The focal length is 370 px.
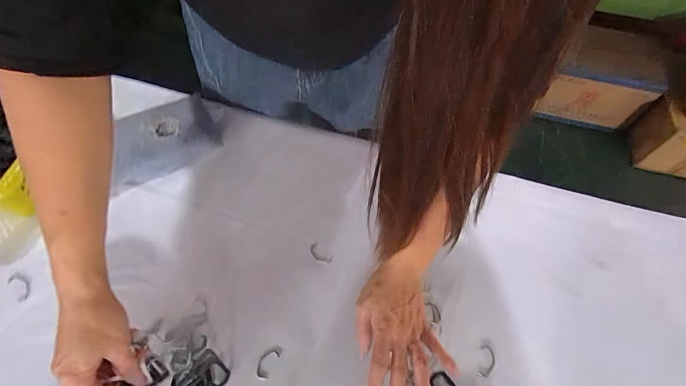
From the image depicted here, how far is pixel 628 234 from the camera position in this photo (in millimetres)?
539

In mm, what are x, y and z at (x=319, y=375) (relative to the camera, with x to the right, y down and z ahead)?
(-27, 208, 423)

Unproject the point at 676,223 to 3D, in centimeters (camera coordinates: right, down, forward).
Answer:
(48.0, 4.4, 54.5)

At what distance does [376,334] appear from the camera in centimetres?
40.3

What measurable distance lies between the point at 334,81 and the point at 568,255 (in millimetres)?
402

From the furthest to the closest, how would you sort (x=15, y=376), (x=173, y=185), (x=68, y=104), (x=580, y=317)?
(x=173, y=185), (x=580, y=317), (x=15, y=376), (x=68, y=104)

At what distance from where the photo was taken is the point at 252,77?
1.709ft

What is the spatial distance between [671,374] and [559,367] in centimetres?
13.2

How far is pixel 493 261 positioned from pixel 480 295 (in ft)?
0.174

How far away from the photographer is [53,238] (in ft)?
0.994

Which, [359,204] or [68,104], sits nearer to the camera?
[68,104]

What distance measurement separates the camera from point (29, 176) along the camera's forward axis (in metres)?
0.296

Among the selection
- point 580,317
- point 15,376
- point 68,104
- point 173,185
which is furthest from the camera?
point 173,185

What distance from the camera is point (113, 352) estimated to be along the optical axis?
1.066 ft

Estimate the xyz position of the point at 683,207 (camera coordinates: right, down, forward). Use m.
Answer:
(1.187, 0.049, 1.321)

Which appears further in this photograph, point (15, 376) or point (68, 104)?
point (15, 376)

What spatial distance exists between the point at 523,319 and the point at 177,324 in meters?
0.421

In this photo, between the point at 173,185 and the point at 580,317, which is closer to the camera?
the point at 580,317

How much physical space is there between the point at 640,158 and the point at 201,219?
1478 mm

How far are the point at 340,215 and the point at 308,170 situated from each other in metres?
0.078

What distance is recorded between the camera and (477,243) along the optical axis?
0.514 metres

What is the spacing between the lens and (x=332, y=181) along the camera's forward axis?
0.522m

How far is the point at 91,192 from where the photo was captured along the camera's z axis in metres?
0.326
